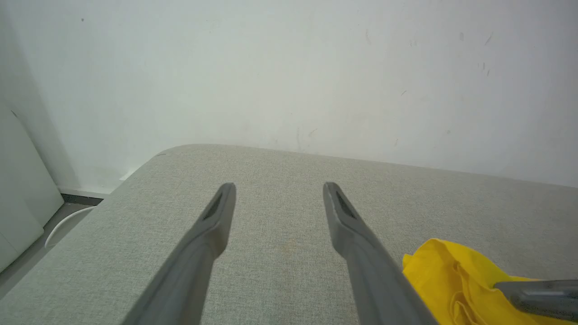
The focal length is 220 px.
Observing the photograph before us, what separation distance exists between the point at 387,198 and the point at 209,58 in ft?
1.537

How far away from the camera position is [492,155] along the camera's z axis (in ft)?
2.024

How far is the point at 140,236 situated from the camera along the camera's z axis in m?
0.247

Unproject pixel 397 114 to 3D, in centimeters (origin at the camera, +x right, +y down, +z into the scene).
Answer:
(28.0, -10.6, 56.1)

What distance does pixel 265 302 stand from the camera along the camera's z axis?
0.629ft

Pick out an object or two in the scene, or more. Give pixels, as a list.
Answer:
- garment (447, 275)

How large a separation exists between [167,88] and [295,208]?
1.526 feet

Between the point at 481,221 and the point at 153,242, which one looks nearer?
the point at 153,242

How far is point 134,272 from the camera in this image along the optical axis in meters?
0.210

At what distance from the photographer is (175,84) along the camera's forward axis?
1.777ft

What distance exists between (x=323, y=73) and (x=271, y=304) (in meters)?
0.466

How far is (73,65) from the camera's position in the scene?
516 mm

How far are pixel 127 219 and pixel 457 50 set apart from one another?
2.246 feet

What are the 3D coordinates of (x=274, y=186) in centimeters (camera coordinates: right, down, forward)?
(-1.8, 4.6, 33.2)

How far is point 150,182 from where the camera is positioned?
1.108ft

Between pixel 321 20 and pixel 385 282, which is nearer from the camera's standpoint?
pixel 385 282

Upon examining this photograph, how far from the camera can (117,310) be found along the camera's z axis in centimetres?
18.0

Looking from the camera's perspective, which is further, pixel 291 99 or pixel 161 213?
pixel 291 99
